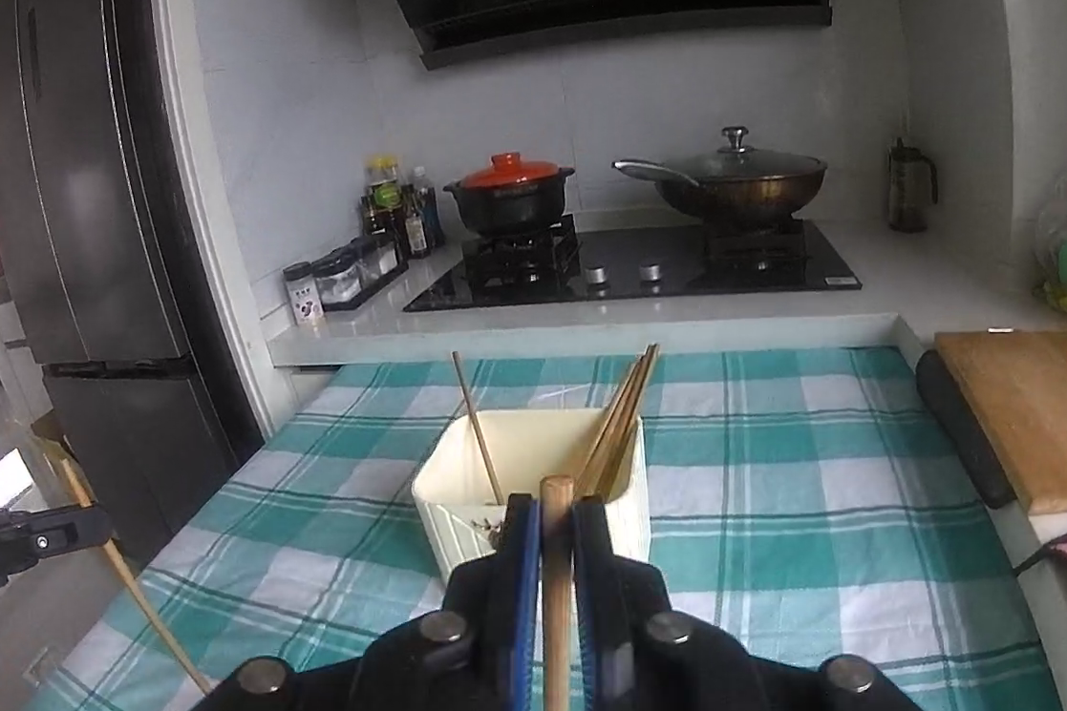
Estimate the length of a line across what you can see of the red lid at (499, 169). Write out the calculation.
Actual size ≈ 15.6 cm
Endpoints: (466, 175), (547, 162)
Size in pixels = √((547 − 466)² + (175 − 162)²) = 82 px
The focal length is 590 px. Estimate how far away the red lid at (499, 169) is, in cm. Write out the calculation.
Depth = focal length × actual size ÷ size in pixels = 590 × 15.6 ÷ 82 = 112.2 cm
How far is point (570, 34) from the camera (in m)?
1.091
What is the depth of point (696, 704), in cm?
6.2
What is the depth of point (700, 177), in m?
0.876
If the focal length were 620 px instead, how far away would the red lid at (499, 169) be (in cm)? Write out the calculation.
Depth = focal length × actual size ÷ size in pixels = 620 × 15.6 ÷ 82 = 118.0 cm
